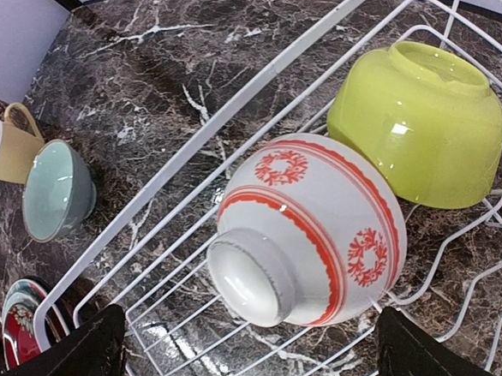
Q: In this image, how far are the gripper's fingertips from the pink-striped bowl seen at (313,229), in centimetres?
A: 4.6 cm
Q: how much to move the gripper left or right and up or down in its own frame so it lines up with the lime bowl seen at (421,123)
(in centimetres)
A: 7.8 cm right, then 6.0 cm up
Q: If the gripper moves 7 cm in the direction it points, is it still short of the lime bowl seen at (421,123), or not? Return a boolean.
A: false
